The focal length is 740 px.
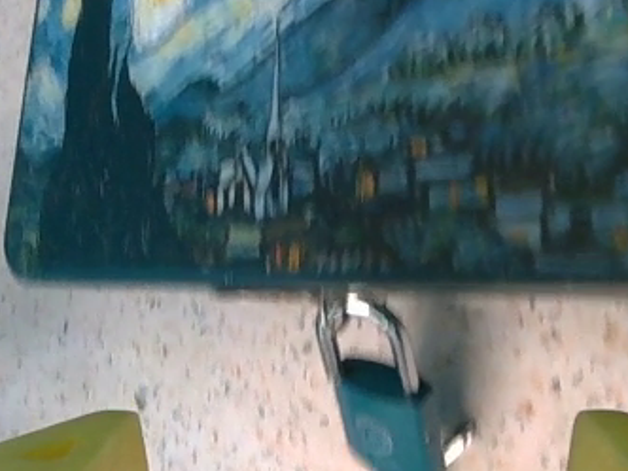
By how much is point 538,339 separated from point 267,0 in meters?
0.095

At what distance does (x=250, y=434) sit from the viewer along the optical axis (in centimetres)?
22.8

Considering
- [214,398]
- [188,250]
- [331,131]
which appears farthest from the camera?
[214,398]

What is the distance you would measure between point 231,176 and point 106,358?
18.1 centimetres

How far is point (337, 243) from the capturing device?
10.9cm

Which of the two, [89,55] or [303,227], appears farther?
[89,55]

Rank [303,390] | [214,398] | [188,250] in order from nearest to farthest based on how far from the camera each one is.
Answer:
1. [188,250]
2. [303,390]
3. [214,398]

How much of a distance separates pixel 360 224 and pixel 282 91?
0.029 meters

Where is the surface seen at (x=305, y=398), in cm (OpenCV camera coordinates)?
(-0.2, 4.5, 21.4)

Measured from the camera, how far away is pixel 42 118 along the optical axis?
0.185 m

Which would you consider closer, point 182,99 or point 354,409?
point 182,99

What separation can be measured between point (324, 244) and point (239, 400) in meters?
0.134

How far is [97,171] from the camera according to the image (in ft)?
0.530

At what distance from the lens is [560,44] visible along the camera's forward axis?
0.087m

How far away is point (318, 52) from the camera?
0.384ft

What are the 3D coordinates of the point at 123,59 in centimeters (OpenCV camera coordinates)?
(-4.1, -3.8, 16.0)

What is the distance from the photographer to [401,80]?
0.104m

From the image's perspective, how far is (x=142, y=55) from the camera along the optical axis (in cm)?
15.5

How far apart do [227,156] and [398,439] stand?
0.074 meters

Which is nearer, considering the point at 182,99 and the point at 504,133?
the point at 504,133

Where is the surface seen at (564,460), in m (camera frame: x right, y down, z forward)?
(0.053, 0.047, 0.158)

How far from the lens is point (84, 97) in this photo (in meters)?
0.171

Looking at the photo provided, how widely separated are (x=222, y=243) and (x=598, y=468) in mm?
69
